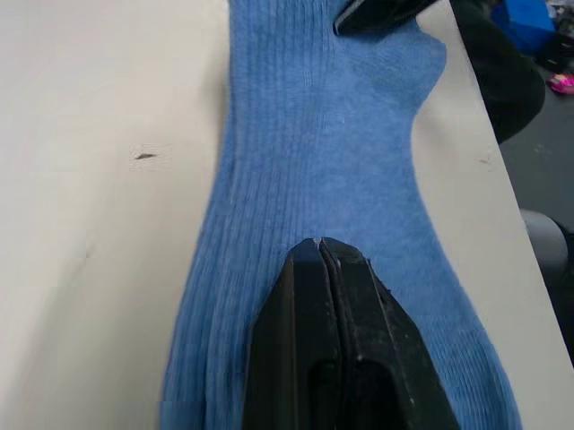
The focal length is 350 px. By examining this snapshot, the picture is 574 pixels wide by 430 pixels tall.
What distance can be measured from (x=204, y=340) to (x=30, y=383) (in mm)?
54

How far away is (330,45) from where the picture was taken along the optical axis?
12.9 centimetres

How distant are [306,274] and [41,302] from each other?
0.09m

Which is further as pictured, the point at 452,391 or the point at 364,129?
the point at 364,129

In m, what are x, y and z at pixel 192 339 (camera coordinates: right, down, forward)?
(-0.021, 0.029, 0.081)

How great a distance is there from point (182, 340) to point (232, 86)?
7.5 cm

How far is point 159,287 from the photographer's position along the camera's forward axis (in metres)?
0.10

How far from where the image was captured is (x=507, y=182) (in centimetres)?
16.3

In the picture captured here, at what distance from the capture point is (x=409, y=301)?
105 mm

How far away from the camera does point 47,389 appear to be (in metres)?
0.09

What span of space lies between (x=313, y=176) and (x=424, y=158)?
0.07 m

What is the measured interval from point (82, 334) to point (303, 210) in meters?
0.07

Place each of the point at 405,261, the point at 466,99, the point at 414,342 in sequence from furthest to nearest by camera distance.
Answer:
1. the point at 466,99
2. the point at 405,261
3. the point at 414,342

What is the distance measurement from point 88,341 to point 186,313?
0.04m

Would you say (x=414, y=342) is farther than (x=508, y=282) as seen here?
No

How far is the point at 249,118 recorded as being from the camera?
0.356ft

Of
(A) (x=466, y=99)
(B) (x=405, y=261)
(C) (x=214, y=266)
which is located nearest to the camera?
(C) (x=214, y=266)

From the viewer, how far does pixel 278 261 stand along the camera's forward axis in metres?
0.09

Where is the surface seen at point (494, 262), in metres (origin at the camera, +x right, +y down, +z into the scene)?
(0.078, 0.018, 0.132)

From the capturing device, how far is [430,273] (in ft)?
0.37

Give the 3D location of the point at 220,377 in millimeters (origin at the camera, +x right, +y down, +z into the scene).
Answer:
(-14, 34, 74)

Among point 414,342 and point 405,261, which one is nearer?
point 414,342

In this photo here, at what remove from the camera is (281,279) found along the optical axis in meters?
0.07
